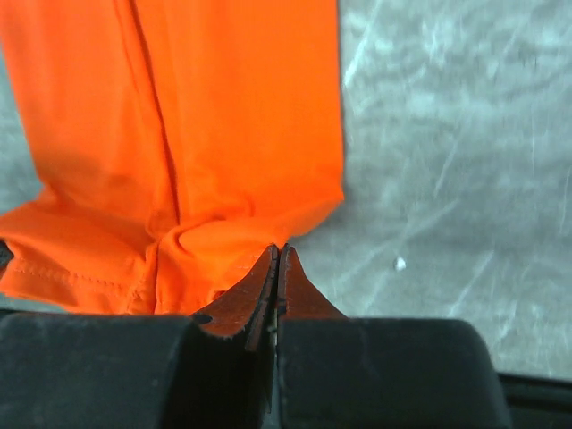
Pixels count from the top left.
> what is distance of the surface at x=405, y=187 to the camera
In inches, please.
Approx. 8.6 inches
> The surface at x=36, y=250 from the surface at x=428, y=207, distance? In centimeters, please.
Approx. 23.9 centimeters
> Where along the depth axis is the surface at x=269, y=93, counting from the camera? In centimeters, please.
Approx. 21.6 centimeters
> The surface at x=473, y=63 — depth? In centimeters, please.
Approx. 19.6 centimeters
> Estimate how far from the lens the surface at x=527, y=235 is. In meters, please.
Approx. 0.214 meters
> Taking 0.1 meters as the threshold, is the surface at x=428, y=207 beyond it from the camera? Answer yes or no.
Yes
